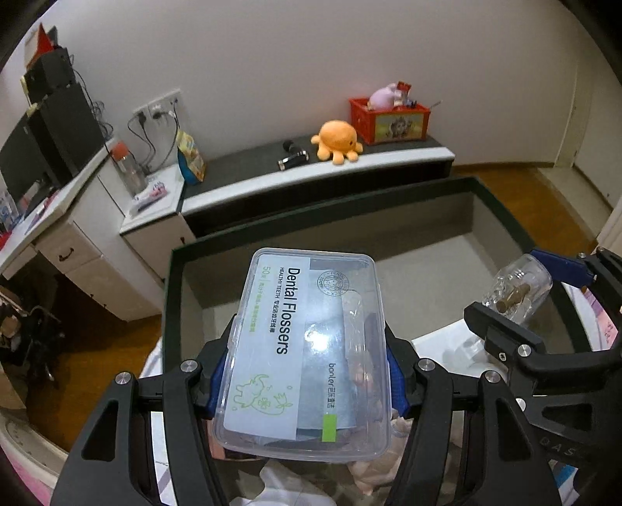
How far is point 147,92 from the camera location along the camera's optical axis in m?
0.671

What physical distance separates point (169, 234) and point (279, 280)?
90.4 centimetres

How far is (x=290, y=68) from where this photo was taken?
0.781m

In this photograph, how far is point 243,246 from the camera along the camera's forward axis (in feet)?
0.577

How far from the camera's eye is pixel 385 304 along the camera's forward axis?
175 millimetres

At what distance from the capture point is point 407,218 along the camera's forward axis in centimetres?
19.2

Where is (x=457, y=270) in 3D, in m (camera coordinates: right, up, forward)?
(0.137, -0.013, 0.184)

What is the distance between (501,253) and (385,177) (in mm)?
794

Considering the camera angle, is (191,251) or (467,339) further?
(191,251)

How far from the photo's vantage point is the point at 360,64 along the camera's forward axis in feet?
2.645

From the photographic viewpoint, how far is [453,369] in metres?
0.117

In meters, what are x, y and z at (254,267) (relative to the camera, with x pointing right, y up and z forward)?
(-0.022, -0.005, 0.104)

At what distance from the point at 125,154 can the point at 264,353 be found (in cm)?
112.2

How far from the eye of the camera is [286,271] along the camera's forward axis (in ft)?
0.332

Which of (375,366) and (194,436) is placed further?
(375,366)

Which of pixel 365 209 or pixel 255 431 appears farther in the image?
pixel 365 209

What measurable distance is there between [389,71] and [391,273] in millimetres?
1158

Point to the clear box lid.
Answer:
[306,342]
